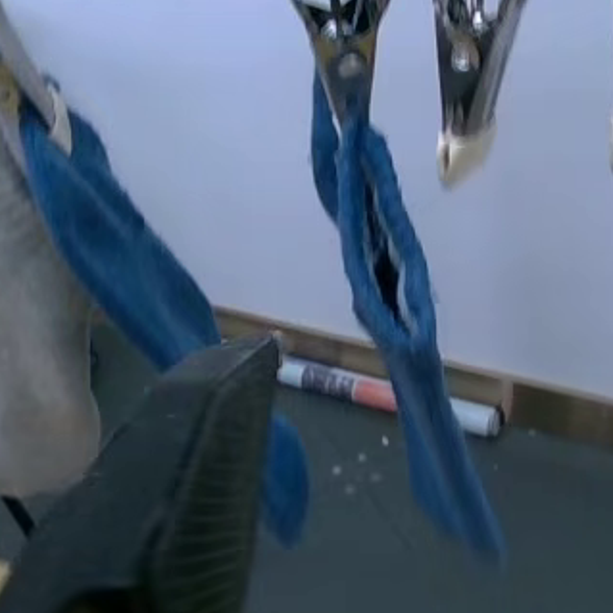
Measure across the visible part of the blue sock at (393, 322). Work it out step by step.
True size ~ 2.4 cm
Edge pixels: (368, 330), (433, 310)
Size in pixels = sqrt((433 - 368)**2 + (330 - 310)**2) = 68 px
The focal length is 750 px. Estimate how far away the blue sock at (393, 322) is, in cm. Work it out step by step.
Depth = focal length * true size / size in pixels = 750 * 2.4 / 68 = 26.5 cm
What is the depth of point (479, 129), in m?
0.265
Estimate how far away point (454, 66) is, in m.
0.249
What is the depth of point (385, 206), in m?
0.263
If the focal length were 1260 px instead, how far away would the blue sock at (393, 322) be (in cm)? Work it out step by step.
Depth = focal length * true size / size in pixels = 1260 * 2.4 / 68 = 44.5 cm
